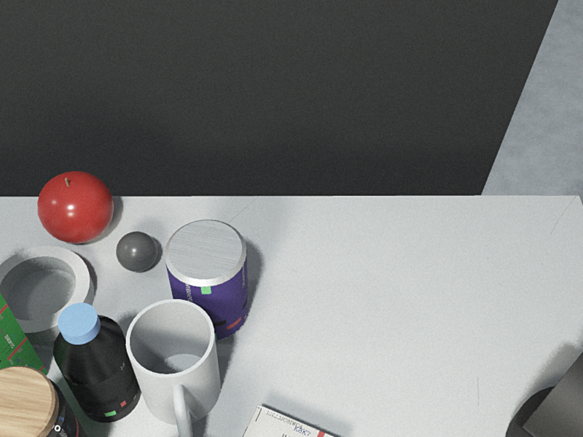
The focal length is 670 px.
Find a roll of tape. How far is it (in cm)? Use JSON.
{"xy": [41, 262], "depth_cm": 70.3}
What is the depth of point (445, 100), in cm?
101.6
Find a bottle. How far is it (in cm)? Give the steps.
Location: (95, 363)
Edge pixels: (64, 377), (125, 347)
Size in the image = √((125 − 64)² + (377 − 347)²) = 68 px
True size ≈ 5.3 cm
Distance = focal length × true size ÷ size in the image = 670 × 5.3 ÷ 68 = 52.2 cm
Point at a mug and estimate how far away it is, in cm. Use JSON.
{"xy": [174, 350], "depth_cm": 64.5}
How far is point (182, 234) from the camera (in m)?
0.611
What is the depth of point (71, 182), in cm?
69.5
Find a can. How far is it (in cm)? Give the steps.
Location: (210, 272)
Edge pixels: (169, 281), (247, 278)
Size in the image = √((247 − 169)² + (281 − 278)²) = 78 px
True size ≈ 7.1 cm
Distance = focal length × true size ÷ size in the image = 670 × 7.1 ÷ 78 = 61.0 cm
